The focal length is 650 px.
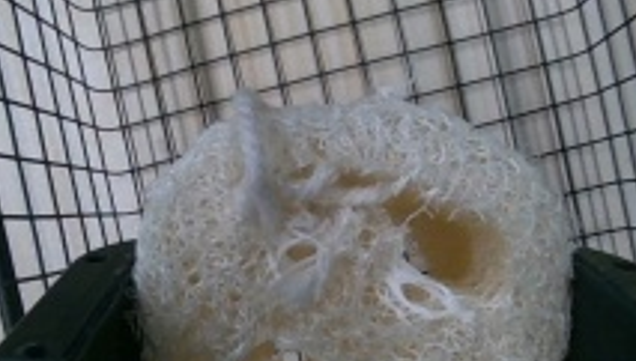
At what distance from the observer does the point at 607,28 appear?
0.648 ft

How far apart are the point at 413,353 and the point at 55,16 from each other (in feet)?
0.581

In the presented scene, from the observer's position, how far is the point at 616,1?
0.648 feet

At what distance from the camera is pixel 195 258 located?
7.9 centimetres

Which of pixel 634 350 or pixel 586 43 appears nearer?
pixel 634 350

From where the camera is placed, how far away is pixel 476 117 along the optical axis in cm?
19.9

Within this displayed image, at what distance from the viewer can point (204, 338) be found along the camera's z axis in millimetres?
79

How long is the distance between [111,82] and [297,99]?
0.194 ft

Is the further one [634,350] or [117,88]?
[117,88]

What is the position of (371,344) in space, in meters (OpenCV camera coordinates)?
(0.006, 0.020, 0.078)

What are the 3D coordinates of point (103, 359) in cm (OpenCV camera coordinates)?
(-2.5, 2.1, 7.4)

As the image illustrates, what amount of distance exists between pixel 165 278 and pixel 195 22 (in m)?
0.140

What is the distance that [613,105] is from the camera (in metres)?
0.197

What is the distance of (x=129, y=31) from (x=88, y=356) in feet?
0.510

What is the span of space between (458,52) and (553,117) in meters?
0.034

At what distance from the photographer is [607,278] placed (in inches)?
3.29

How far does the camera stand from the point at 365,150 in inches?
3.26

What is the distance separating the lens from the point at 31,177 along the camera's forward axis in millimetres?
206

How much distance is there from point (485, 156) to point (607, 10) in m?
0.137

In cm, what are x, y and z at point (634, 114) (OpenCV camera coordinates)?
(9.2, -1.9, 19.6)
